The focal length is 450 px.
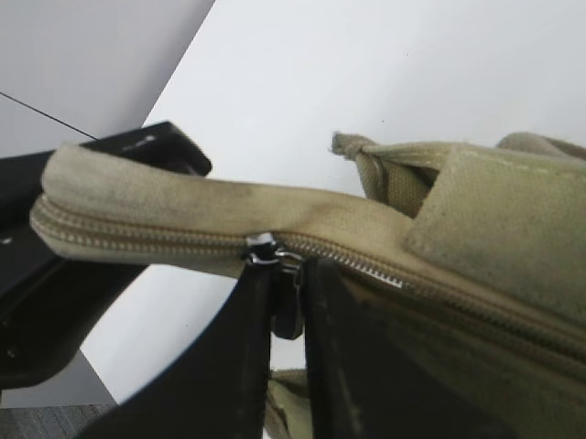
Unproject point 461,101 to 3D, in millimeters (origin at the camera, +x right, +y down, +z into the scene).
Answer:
(118, -71, 319)

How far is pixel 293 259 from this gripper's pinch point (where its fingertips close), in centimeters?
1.3

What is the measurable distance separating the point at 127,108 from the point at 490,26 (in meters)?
0.530

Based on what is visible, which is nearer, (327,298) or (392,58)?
(327,298)

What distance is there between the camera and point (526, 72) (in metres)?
0.299

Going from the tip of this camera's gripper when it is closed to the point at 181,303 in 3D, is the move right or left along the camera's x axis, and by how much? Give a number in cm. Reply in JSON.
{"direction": "left", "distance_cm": 10.7}

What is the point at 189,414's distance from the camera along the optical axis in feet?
0.195

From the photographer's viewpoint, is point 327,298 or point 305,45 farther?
point 305,45

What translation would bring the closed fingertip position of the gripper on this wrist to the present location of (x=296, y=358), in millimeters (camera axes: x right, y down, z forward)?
(2, 94, 223)

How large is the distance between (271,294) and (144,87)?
649 mm

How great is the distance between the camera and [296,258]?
11.5cm

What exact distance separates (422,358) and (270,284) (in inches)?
1.71

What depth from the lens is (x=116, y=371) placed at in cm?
45.6

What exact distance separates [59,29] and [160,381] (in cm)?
63.0

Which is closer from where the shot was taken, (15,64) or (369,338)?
(369,338)

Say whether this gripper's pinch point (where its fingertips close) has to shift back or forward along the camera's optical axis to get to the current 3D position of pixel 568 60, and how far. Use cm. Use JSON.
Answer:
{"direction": "forward", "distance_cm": 16.5}

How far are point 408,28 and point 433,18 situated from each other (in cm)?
2.0

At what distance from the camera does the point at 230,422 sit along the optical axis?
0.187 ft

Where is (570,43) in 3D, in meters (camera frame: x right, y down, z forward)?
(0.176, -0.102, 0.288)

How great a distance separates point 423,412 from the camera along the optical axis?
59mm

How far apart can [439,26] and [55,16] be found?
1.559 feet

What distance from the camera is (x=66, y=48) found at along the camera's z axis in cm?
59.1

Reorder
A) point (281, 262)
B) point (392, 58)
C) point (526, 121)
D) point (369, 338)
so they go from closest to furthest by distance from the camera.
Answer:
point (369, 338) → point (281, 262) → point (526, 121) → point (392, 58)

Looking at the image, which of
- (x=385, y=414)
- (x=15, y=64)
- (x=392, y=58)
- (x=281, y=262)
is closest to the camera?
(x=385, y=414)

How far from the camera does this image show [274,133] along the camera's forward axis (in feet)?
1.367

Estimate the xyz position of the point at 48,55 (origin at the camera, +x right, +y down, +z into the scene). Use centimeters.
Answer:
(-31.8, -19.1, 58.5)

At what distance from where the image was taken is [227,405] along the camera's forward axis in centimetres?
6.1
